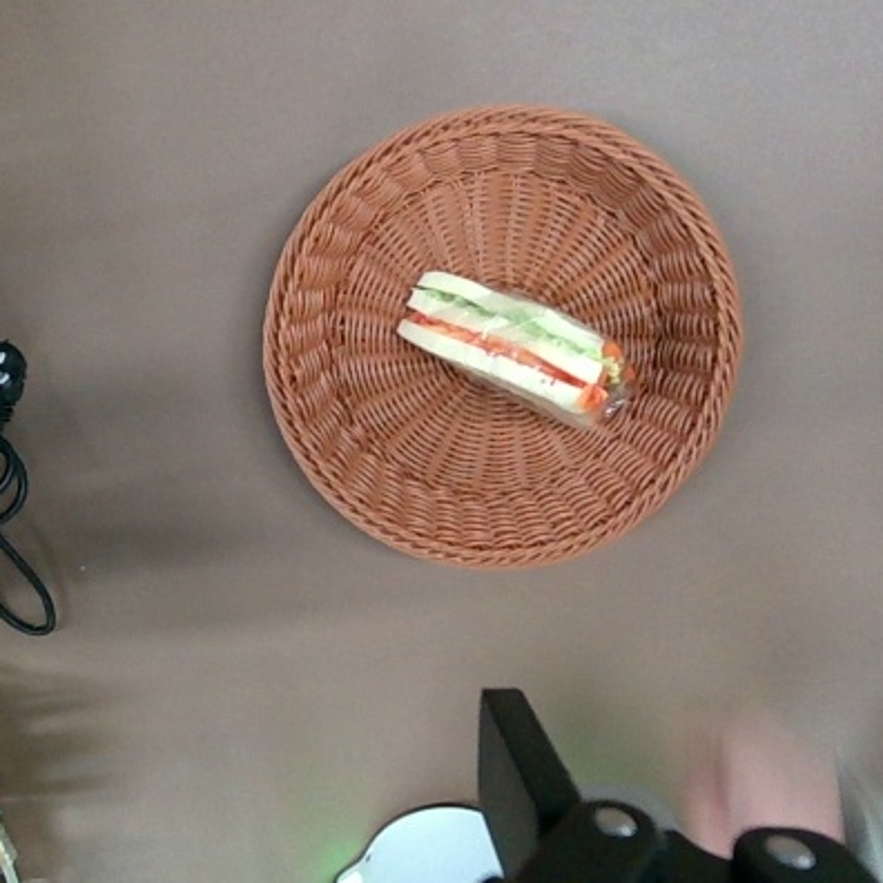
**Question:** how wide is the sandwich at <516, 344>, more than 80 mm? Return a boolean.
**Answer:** False

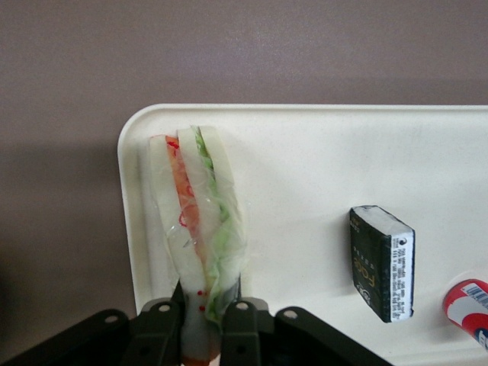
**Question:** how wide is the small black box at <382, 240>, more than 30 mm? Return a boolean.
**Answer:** True

